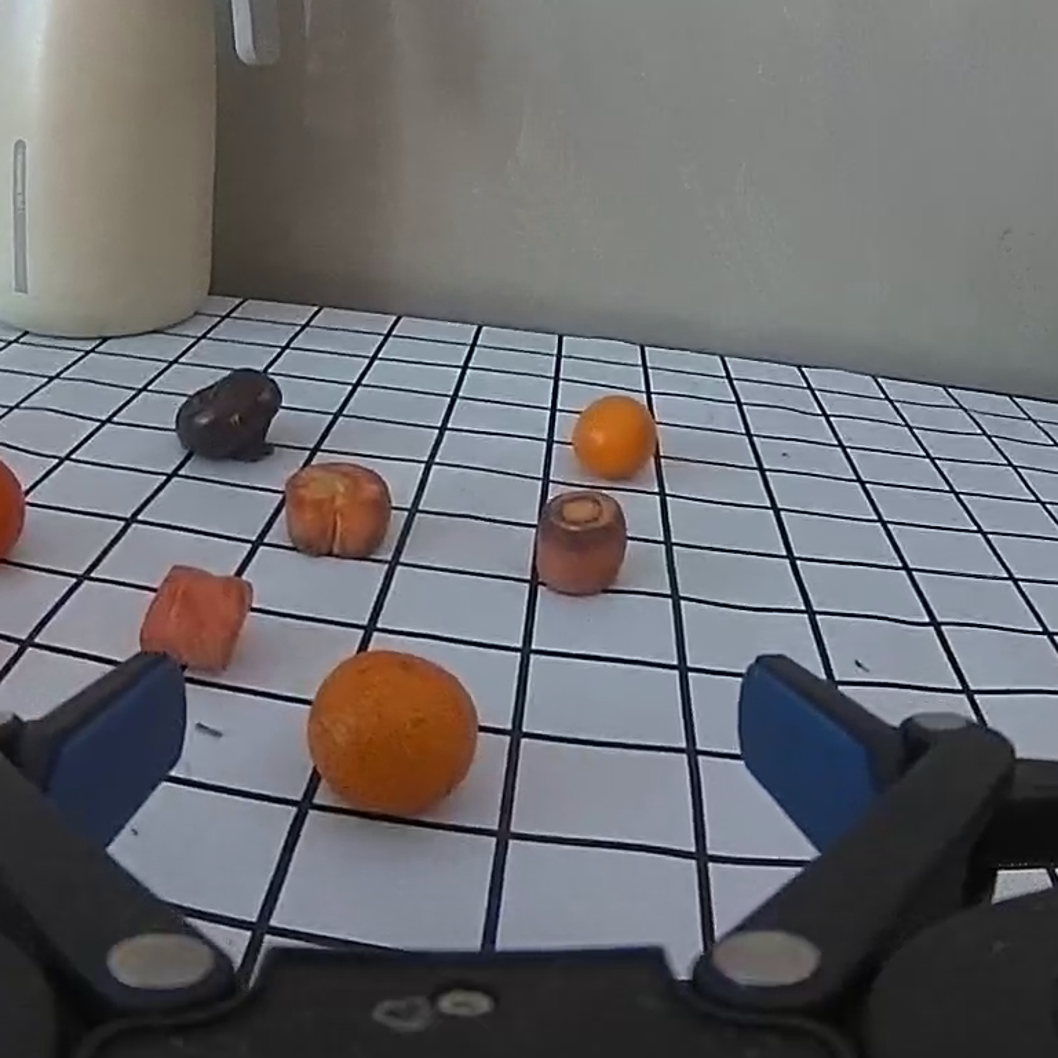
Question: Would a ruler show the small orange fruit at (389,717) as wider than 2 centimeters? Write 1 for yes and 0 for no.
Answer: 1

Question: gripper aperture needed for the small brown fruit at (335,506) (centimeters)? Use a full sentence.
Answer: From the image, the width of the small brown fruit at (335,506) is estimated at 3.5 centimeters.

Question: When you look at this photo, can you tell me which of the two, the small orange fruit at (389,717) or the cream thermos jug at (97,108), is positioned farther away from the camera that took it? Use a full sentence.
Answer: Of the small orange fruit at (389,717) and the cream thermos jug at (97,108), the one farther from the camera is the cream thermos jug.

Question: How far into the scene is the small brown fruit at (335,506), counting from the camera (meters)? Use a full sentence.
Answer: From the lens, the small brown fruit at (335,506) is about 0.335 meters away.

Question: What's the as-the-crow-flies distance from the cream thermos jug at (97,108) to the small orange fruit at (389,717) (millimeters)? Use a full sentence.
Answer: distance from the cream thermos jug at (97,108) to the small orange fruit at (389,717) is roughly 375 millimeters

